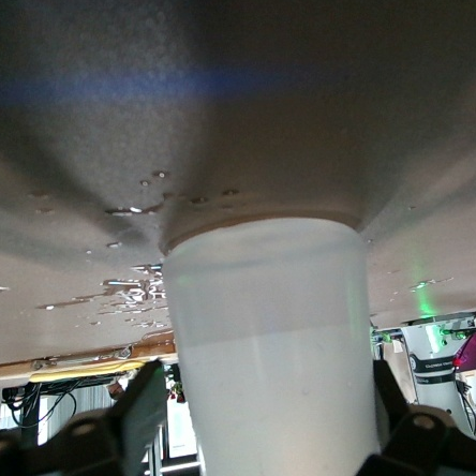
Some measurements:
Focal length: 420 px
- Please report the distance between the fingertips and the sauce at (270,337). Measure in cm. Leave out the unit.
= 5.7
